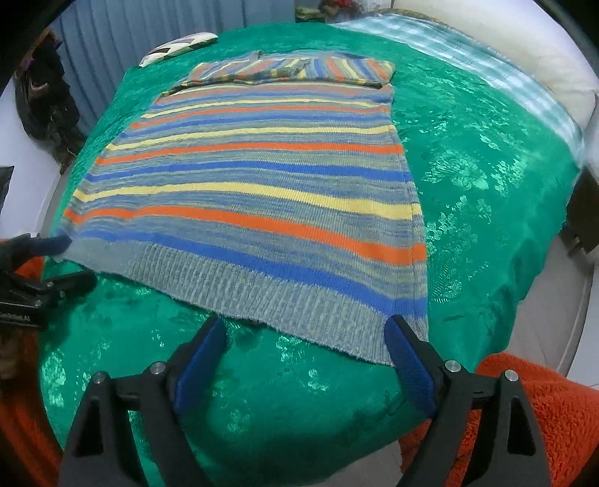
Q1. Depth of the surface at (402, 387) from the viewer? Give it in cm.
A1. 8.8

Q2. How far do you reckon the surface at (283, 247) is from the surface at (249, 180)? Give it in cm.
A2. 6.3

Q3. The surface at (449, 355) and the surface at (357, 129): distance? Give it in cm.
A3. 18.5

